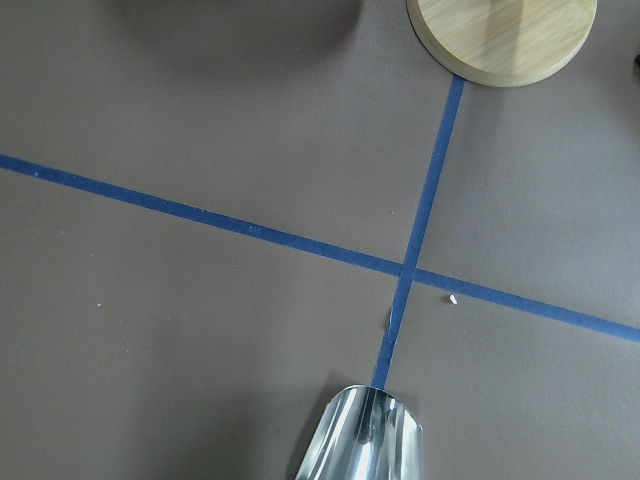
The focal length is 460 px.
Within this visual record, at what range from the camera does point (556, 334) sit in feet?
1.15

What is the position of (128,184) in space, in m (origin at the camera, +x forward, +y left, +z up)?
(0.345, 0.144, 0.040)

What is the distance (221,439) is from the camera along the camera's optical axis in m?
0.34

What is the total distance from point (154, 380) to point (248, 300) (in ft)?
0.29

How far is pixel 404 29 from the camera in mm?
361

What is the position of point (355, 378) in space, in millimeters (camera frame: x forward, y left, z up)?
(343, -25, -104)

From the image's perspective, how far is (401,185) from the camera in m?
0.35

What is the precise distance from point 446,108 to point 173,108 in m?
0.21

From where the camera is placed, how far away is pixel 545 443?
346mm

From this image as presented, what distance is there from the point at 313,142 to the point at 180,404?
0.714ft

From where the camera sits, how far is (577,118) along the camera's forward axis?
1.188ft

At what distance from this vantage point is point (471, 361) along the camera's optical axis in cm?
34.7

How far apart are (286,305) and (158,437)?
0.434 feet

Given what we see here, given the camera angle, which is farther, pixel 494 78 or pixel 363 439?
pixel 494 78

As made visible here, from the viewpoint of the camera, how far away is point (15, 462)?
0.33 metres

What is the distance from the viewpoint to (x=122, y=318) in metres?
0.34

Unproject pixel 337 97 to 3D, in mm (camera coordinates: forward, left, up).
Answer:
(355, -12, 108)

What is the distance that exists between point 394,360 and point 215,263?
15.2 cm

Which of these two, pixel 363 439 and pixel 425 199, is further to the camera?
pixel 425 199

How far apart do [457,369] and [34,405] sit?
0.31 metres
